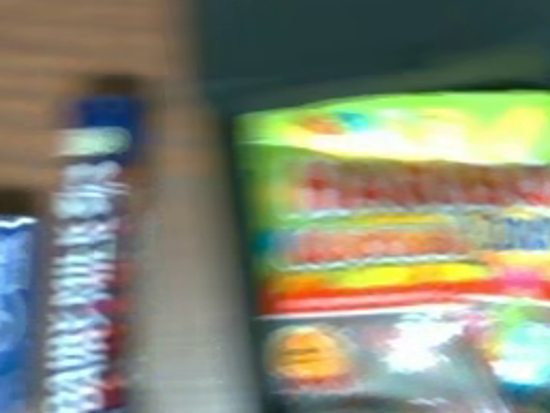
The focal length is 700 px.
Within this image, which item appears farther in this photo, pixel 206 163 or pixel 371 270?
pixel 206 163

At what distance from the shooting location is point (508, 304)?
27.0 cm

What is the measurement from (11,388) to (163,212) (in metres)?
0.089

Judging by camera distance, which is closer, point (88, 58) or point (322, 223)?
point (322, 223)

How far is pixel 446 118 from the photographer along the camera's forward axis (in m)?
0.275

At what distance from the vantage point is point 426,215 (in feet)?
0.874

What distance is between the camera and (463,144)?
277mm

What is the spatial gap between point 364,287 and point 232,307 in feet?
0.202

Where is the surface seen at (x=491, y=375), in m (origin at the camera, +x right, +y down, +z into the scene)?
(0.083, 0.065, 0.269)

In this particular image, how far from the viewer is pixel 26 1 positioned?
295mm

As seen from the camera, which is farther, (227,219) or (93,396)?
(227,219)

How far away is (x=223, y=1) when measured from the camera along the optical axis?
22.6 centimetres

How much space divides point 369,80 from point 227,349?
138 millimetres

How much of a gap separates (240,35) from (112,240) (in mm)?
100

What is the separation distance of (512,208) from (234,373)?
5.20 inches

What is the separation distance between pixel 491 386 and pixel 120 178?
0.534 ft

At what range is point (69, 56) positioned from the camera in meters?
0.295

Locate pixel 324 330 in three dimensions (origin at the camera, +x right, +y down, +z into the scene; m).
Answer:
(0.019, 0.047, 0.270)

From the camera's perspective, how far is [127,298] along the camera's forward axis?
0.945 ft

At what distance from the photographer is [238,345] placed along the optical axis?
0.297 m

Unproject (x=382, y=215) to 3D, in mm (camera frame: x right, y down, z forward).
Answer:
(41, 3, 268)
